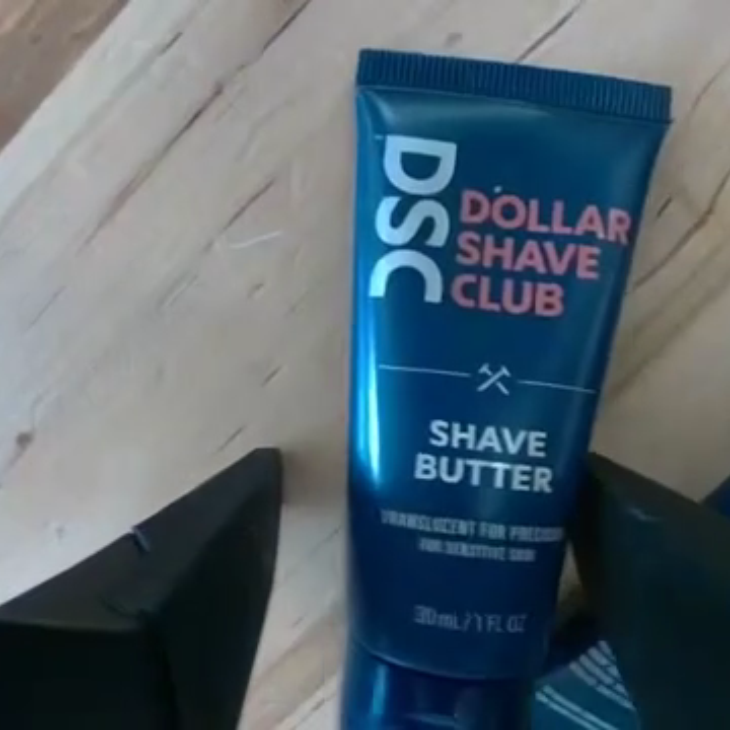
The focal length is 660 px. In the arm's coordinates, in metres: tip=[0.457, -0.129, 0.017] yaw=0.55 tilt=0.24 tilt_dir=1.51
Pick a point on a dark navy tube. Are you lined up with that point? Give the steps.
Dark navy tube: pixel (507, 151)
Going straight down, the gripper lands at: (421, 485)
Gap right in the image ≈ 0.004 m
Gap up in the image ≈ 0.049 m
Image right, in the arm's axes = (cos(yaw), sin(yaw)) = (cos(0.55), sin(0.55)) = (0.853, 0.523)
Image up, in the arm's axes = (-sin(yaw), cos(yaw)) = (-0.523, 0.853)
Move = gap right * image right + gap up * image up = 0.004 * (0.853, 0.523) + 0.049 * (-0.523, 0.853) = (-0.022, 0.044) m
New position = tip + move = (0.457, -0.129) + (-0.022, 0.044) = (0.435, -0.085) m
Length of the move = sqrt((-0.022)^2 + 0.044^2) = 0.049 m
Lined up (within 0.02 m)? 0.049 >= 0.02, so no
